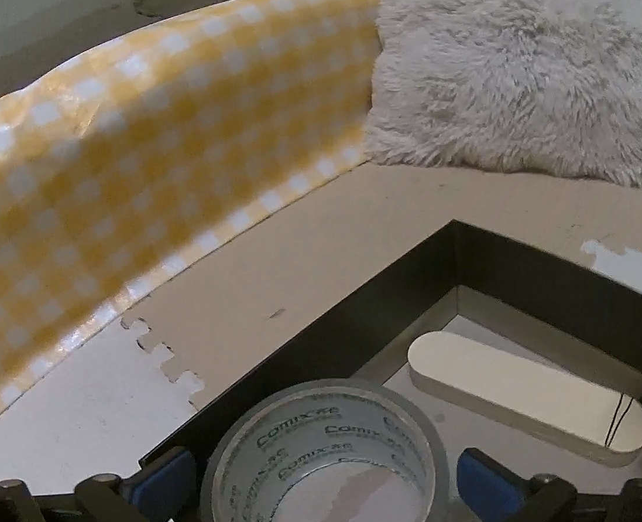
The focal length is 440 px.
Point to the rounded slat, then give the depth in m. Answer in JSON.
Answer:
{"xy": [526, 399], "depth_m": 0.186}

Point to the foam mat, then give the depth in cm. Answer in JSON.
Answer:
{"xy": [267, 275], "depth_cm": 35.4}

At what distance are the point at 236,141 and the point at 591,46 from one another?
343mm

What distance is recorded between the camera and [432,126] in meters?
0.430

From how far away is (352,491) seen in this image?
0.593 ft

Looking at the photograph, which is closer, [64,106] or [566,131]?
[64,106]

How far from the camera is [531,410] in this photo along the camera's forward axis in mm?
180

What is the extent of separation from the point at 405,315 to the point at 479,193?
21.6cm

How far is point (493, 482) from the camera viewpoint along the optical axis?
10.3 cm

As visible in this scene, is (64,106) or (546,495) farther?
(64,106)

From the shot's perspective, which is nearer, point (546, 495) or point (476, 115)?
point (546, 495)

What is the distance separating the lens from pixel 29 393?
0.305 metres

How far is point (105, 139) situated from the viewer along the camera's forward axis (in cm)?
29.1

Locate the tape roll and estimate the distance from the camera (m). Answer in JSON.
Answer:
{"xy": [323, 486], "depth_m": 0.186}

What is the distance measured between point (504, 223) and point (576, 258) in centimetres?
7.1

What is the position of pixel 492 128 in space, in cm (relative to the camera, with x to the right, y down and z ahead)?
(16.3, -13.6, 39.0)

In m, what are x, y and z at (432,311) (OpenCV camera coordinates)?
(0.064, 0.028, 0.243)

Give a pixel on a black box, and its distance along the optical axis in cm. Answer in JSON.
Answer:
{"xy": [385, 287], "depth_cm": 20.9}

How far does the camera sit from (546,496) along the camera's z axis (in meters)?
0.076

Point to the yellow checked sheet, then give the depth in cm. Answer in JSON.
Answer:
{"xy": [92, 170], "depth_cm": 29.5}

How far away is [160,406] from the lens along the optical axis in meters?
0.260
